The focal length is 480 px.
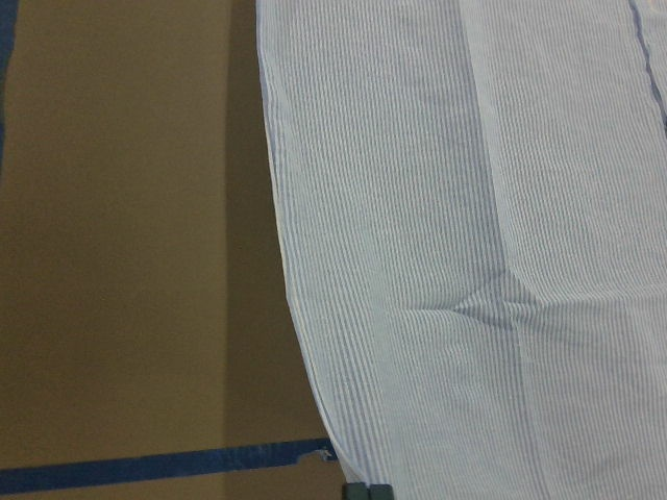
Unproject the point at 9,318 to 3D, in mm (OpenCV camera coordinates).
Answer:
(-143, 29, 213)

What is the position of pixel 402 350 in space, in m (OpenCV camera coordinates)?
(0.034, 0.048, 0.239)

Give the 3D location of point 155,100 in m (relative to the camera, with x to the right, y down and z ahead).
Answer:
(-0.092, -0.078, 0.249)

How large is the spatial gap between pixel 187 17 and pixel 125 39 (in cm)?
3.5

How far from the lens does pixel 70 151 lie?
0.235 metres

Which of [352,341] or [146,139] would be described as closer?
[352,341]

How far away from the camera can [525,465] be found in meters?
0.237

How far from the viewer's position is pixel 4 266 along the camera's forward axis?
218 mm

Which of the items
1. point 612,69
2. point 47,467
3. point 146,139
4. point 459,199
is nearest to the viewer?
point 47,467

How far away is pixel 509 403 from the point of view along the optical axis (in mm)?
242

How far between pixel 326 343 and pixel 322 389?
0.068 ft

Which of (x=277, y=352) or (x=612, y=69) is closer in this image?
(x=277, y=352)

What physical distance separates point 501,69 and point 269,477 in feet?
0.840

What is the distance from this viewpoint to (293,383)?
228 mm

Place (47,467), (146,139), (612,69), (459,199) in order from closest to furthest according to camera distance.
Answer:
(47,467)
(146,139)
(459,199)
(612,69)

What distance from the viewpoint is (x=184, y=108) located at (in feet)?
0.822

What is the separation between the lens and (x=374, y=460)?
6.62 inches

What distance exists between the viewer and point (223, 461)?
21.5cm

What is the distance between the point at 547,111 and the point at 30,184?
28.1cm

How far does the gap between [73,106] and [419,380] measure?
0.218 m

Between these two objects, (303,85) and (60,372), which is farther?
(303,85)

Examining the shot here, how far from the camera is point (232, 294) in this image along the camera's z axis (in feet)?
0.764

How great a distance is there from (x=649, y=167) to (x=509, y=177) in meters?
0.095
